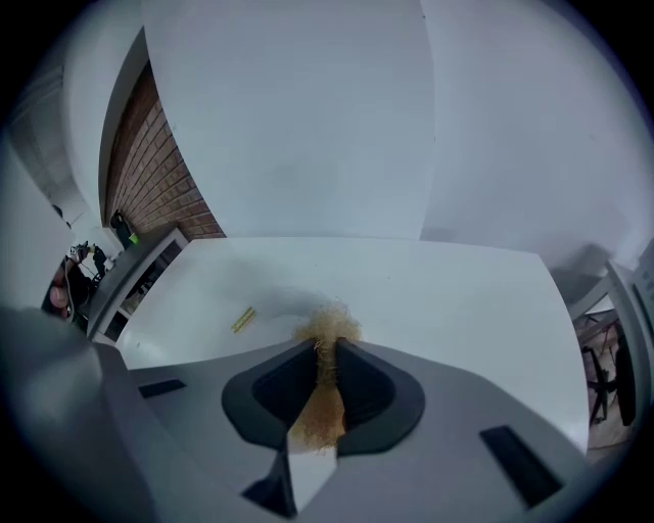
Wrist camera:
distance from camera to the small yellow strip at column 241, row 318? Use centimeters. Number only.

16.3

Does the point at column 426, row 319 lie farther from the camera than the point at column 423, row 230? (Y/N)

N.

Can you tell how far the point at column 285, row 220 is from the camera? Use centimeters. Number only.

25.2

